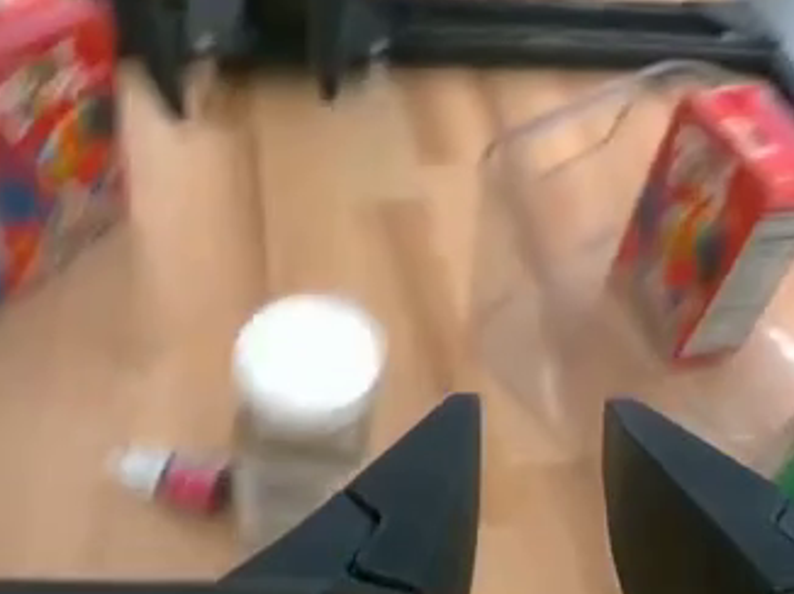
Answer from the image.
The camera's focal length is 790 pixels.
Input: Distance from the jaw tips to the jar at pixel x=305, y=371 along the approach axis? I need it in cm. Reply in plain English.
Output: Approx. 11.8 cm.
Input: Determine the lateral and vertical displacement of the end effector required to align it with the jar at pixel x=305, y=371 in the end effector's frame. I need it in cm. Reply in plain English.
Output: Go 6.3 cm left and 5.0 cm down.
